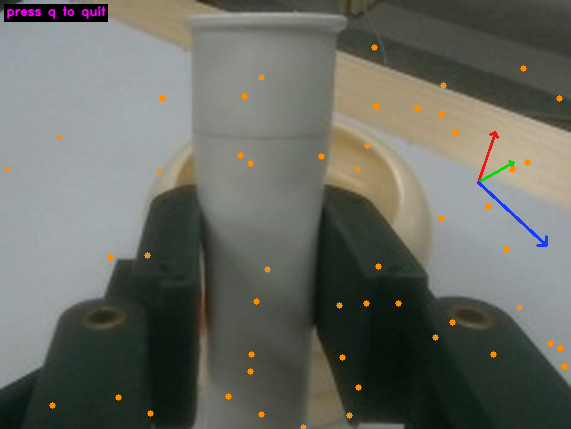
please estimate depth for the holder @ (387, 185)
about 8.1 inches
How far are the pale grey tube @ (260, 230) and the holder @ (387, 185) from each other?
about 5.2 inches
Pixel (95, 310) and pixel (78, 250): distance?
about 9.8 inches
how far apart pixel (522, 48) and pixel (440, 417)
about 73.0 inches
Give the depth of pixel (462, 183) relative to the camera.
about 13.3 inches
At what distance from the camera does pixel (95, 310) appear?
about 2.6 inches
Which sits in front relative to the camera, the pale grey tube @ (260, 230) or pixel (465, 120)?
the pale grey tube @ (260, 230)
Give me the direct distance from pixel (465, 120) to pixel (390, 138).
about 3.1 inches
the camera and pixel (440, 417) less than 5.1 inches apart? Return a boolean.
true
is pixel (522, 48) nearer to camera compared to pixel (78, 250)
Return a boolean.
false
